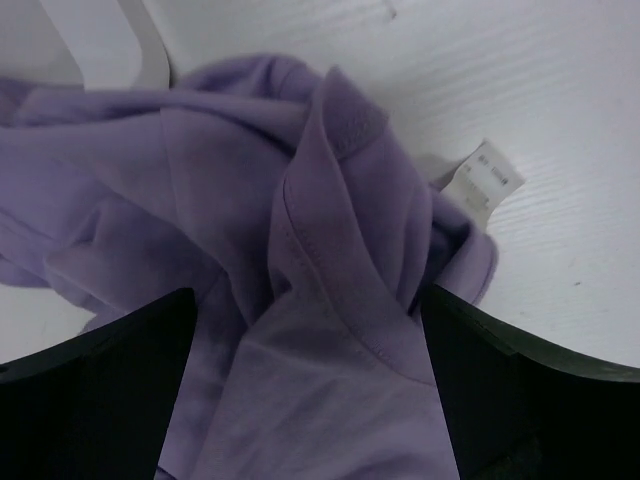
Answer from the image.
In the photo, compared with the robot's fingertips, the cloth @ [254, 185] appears higher.
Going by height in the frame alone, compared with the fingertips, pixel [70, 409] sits lower.
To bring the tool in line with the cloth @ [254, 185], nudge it left.
